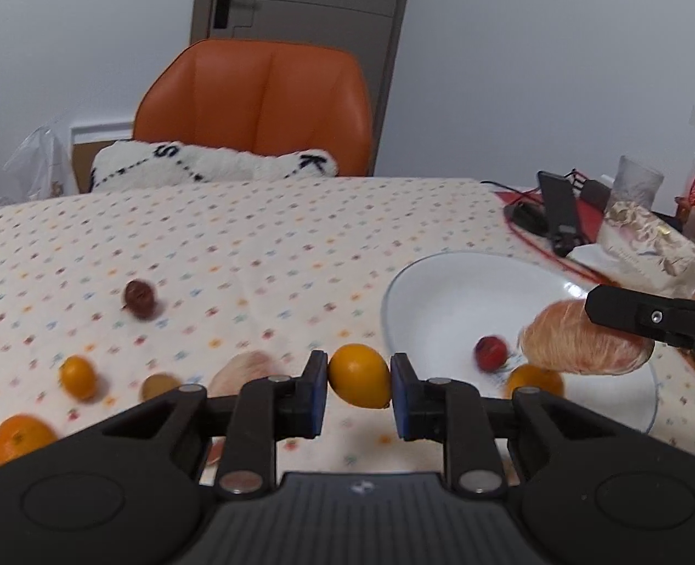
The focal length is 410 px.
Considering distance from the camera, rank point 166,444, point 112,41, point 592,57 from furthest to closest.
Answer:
point 112,41 → point 592,57 → point 166,444

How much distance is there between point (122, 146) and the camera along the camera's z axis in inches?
25.52

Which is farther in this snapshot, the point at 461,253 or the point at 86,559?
the point at 461,253

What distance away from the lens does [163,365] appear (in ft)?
0.759

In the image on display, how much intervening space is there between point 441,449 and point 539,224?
371 millimetres

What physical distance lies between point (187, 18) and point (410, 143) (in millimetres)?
1026

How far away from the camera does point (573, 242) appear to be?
441 mm

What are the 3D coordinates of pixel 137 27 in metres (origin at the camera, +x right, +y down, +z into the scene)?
(-0.790, -0.931, 1.146)

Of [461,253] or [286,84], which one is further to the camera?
[286,84]

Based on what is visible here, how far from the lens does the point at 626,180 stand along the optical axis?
1.521 ft

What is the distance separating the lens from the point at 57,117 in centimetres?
119.7

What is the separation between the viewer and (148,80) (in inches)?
50.77

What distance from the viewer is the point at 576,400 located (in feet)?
0.801

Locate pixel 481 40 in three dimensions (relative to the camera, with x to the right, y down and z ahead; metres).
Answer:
(0.433, -0.789, 1.114)

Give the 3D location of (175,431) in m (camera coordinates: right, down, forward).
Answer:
(-0.036, 0.031, 0.076)

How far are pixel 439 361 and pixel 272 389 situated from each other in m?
0.179

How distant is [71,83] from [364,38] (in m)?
1.214

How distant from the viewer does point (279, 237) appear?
375 mm

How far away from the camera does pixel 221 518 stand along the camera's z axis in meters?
0.051

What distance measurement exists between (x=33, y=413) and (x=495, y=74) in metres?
1.335

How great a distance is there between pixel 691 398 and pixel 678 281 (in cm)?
13.0

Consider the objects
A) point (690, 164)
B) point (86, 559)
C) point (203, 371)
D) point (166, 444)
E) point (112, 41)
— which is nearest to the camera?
point (86, 559)

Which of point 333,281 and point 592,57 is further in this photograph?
point 592,57
